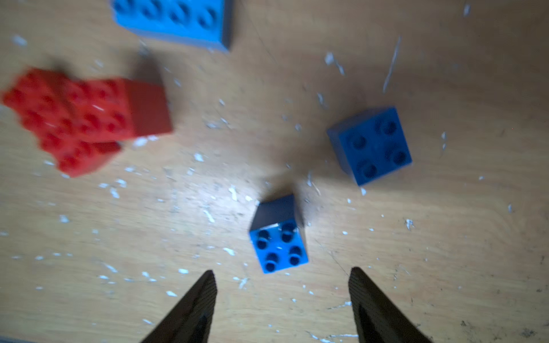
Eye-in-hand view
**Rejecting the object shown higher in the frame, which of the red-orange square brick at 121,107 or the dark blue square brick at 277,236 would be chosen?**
the dark blue square brick

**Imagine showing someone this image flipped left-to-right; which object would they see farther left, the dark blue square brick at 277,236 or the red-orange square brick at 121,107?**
the dark blue square brick

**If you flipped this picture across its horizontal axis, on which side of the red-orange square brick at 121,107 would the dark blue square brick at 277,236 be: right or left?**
right

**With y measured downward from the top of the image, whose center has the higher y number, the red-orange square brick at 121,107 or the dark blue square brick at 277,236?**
the dark blue square brick

